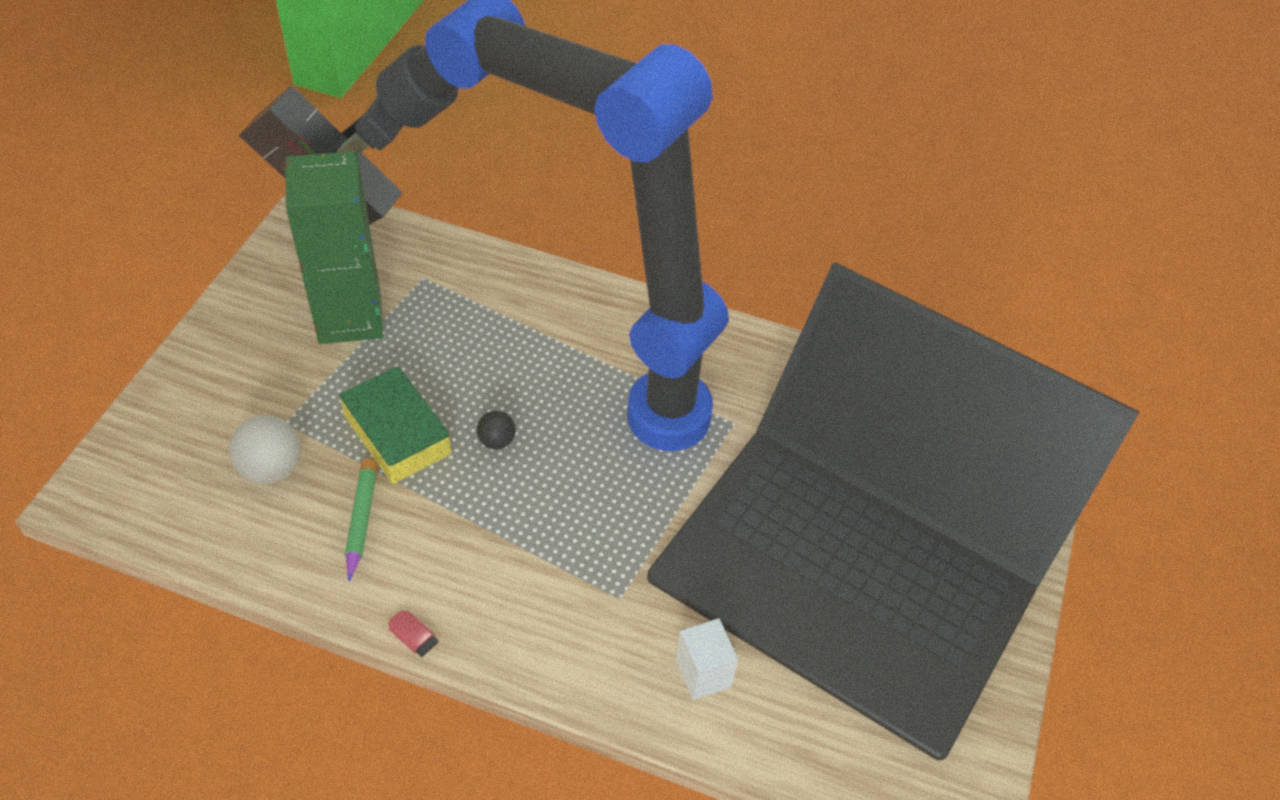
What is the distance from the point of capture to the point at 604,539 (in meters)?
1.186

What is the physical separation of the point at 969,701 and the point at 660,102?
58.8 cm

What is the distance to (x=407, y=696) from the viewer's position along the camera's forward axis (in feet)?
5.935

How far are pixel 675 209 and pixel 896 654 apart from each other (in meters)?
0.449

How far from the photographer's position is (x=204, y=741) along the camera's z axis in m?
1.751

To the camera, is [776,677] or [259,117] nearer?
[776,677]

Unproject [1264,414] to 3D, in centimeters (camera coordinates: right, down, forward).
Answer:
(113.8, 2.6, 222.7)

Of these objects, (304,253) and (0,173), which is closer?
(304,253)

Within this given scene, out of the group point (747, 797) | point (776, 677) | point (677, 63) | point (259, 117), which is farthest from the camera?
point (259, 117)

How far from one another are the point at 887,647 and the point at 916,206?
1.577 metres

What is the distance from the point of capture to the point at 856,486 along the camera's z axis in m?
1.225

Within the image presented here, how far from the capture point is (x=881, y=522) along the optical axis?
47.27 inches

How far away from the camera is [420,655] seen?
1.096 m

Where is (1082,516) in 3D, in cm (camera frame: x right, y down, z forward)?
(74.9, 19.7, 206.9)

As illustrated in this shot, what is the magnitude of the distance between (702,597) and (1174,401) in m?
1.442

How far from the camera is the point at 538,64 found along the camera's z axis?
106.2cm

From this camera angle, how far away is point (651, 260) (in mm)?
1082

